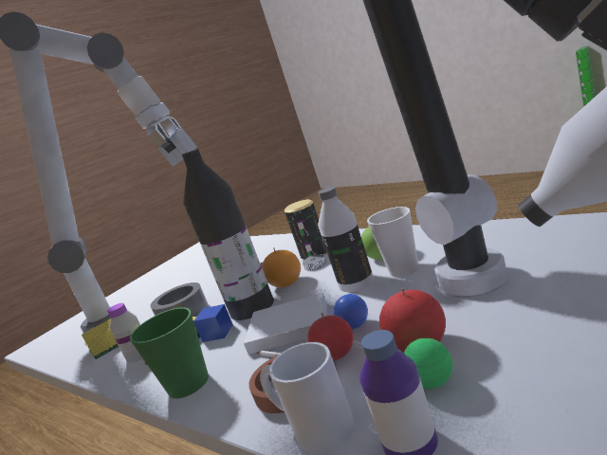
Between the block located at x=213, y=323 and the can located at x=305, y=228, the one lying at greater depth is the can.
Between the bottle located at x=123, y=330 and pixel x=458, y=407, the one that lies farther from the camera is the bottle located at x=123, y=330.
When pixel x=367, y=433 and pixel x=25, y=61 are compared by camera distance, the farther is pixel x=25, y=61.
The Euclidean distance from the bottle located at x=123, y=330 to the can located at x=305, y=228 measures 407 millimeters.
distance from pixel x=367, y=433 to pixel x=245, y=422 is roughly 163 millimeters
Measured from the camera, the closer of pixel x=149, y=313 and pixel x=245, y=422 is pixel x=245, y=422.
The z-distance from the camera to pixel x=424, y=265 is 816 millimeters.
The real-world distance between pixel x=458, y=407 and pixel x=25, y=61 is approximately 931 millimeters.
